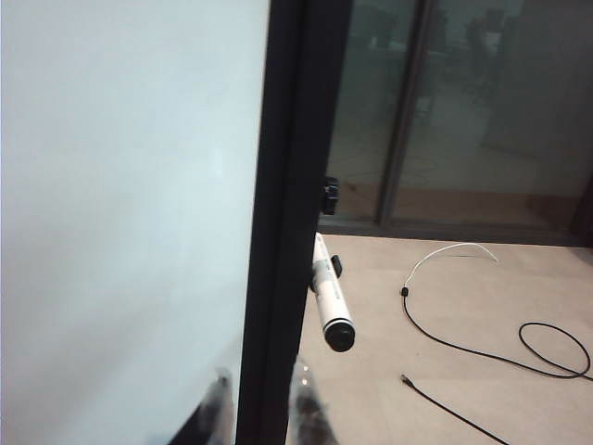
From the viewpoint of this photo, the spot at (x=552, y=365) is 1.42 m away.
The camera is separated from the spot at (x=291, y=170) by 0.22 m.
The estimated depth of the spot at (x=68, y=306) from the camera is 0.26 m.
